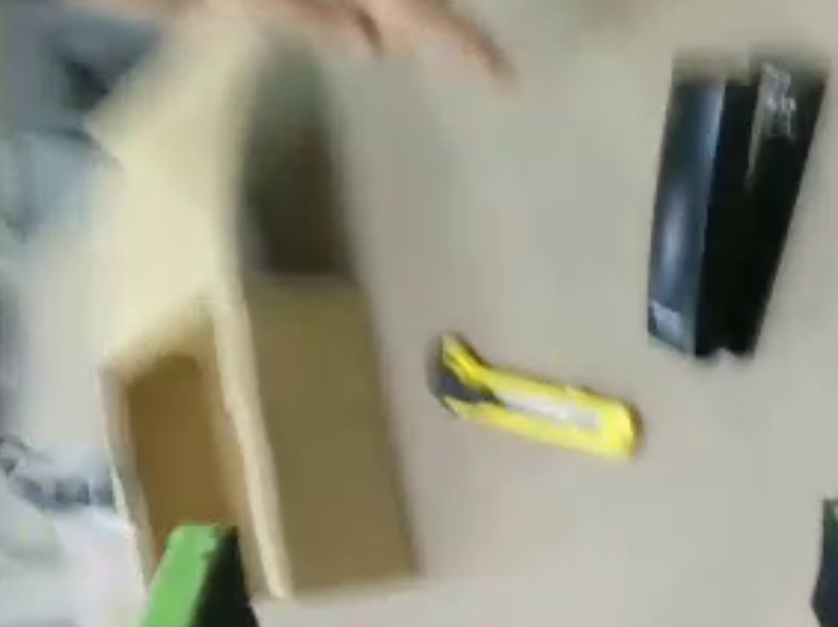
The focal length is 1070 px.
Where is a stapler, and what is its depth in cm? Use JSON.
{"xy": [735, 209], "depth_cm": 37.6}
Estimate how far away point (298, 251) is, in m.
0.695
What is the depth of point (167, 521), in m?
0.745
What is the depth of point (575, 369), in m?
0.489
